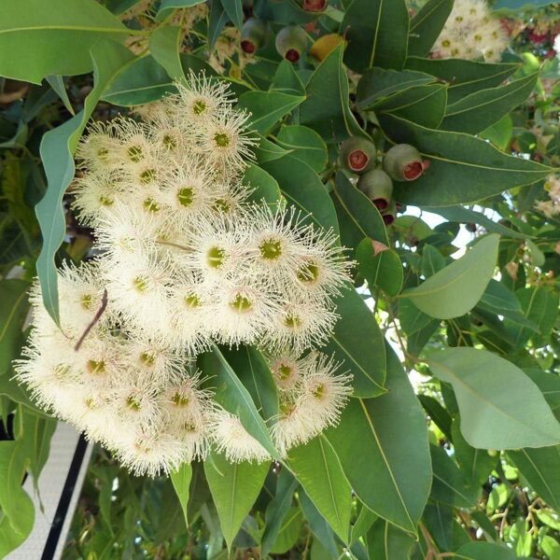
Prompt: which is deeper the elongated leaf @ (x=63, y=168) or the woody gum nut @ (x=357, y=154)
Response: woody gum nut

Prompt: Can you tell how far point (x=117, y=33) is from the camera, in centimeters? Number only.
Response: 46.4

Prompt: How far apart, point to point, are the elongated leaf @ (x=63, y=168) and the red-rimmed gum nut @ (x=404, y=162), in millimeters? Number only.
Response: 176

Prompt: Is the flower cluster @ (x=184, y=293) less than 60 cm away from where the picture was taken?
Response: yes

